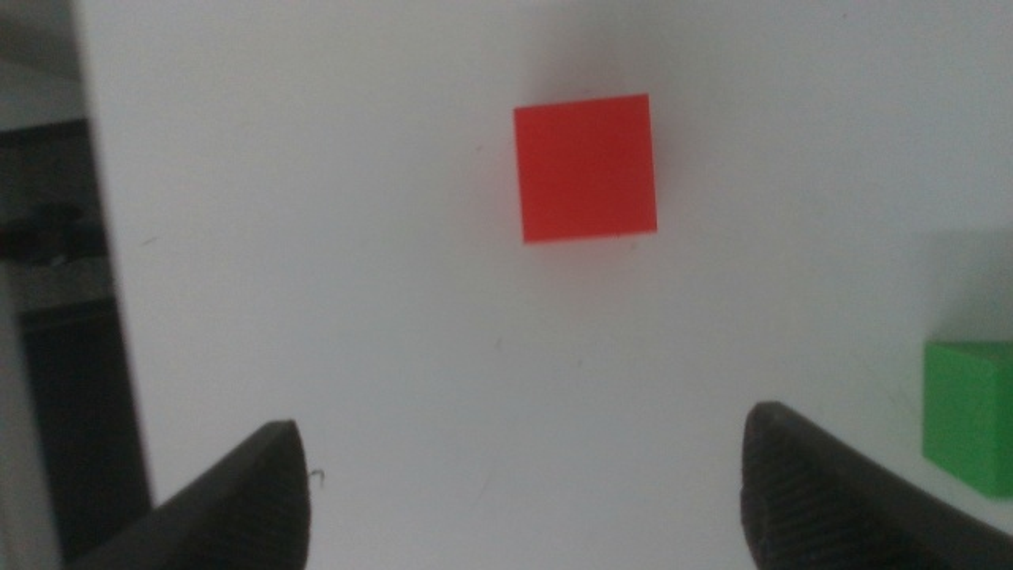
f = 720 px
> Does the red cube at [586, 157] have a width larger than 2 centimeters? True or false?
true
